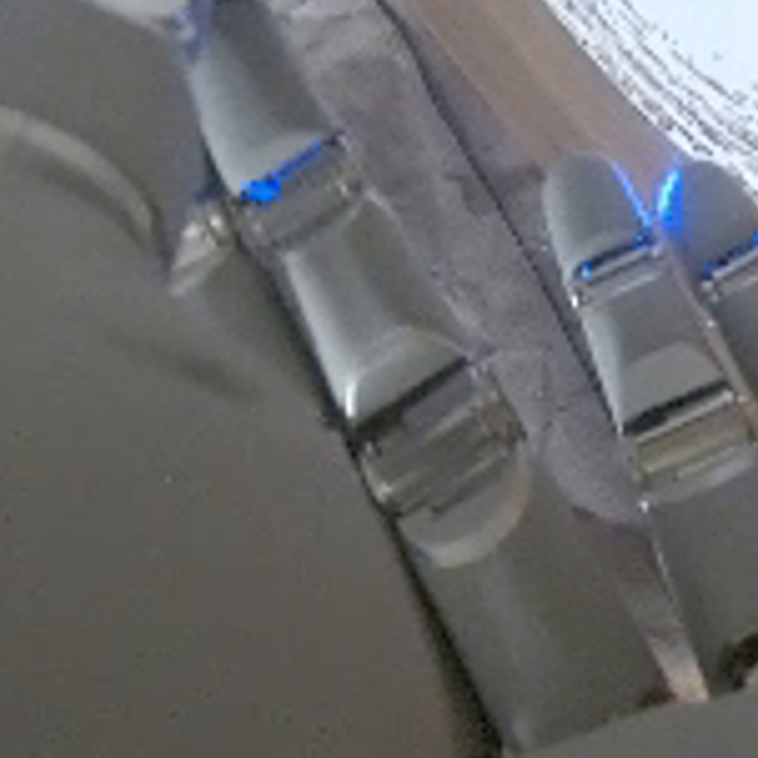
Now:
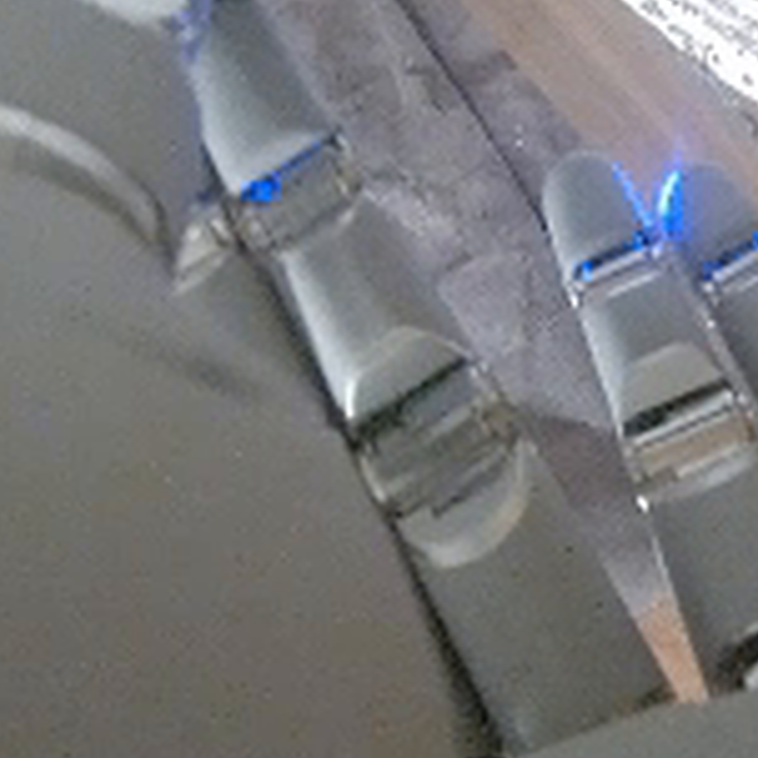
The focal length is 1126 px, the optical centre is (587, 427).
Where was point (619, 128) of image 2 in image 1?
hidden
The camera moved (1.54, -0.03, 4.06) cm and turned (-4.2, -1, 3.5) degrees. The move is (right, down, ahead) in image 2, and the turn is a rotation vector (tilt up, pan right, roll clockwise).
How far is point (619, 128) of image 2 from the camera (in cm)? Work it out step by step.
In image 1: hidden, so can't triangulate
Depth by eye ≈ 48.3 cm
